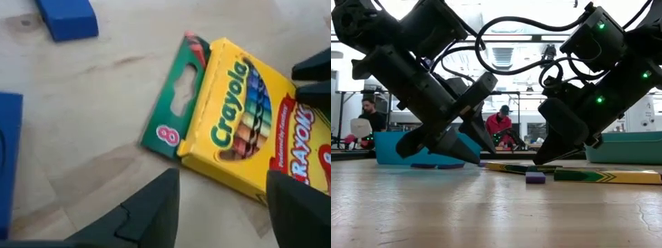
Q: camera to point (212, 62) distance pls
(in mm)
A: 146 mm from the camera.
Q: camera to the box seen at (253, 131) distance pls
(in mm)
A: Depth: 136 mm.
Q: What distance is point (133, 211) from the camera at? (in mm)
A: It's roughly 73 mm from the lens.
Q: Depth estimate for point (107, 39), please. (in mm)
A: About 135 mm from the camera.
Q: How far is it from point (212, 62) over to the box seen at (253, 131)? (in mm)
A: I'd say 40 mm.
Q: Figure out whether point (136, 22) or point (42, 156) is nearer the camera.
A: Point (42, 156) is the nearer one.
